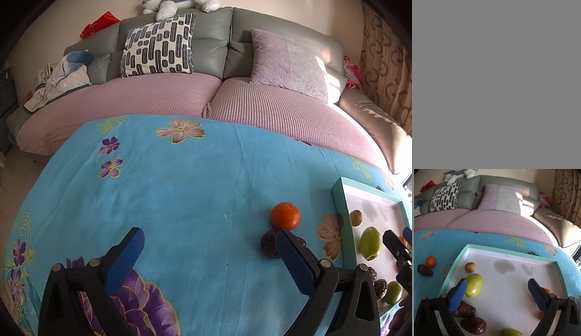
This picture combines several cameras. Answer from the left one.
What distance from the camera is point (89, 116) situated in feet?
1.227

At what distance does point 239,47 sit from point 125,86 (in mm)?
610

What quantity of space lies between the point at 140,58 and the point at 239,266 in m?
0.843

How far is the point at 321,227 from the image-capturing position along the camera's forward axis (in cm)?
16.9

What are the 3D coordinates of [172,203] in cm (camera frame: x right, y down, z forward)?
(-4.2, 2.5, 18.3)

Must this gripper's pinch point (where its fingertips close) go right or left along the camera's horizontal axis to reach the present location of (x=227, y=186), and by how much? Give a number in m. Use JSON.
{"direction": "right", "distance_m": 0.024}

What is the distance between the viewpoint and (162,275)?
0.130 m

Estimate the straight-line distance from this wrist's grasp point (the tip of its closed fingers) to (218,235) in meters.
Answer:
0.040

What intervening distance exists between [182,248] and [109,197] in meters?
0.118

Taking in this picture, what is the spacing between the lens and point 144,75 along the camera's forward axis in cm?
55.3

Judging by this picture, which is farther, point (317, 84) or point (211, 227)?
point (317, 84)

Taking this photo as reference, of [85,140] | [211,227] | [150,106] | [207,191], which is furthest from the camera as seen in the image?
[150,106]

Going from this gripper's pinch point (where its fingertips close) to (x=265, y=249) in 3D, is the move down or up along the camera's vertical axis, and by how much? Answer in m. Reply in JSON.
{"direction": "down", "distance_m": 0.031}

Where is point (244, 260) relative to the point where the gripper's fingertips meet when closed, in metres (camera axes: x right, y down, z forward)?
(0.037, 0.045, 0.015)

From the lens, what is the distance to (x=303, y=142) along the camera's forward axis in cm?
29.2

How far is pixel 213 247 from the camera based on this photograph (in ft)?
0.506

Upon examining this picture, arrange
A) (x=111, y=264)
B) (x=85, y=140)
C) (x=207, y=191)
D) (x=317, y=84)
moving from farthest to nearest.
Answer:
(x=317, y=84), (x=85, y=140), (x=207, y=191), (x=111, y=264)

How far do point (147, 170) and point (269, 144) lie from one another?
8.32 inches

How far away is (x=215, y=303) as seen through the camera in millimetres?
115

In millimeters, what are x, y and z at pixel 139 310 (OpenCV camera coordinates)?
(-65, 119, 102)

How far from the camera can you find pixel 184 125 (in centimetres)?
28.9

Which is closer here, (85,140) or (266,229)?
(266,229)

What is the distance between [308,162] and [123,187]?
0.303 m

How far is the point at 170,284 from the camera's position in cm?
12.5

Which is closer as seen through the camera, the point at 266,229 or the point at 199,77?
the point at 266,229

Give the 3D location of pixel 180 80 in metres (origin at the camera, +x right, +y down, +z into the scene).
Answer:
(-0.108, -0.399, 0.520)

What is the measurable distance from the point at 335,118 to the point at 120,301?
70.2 cm
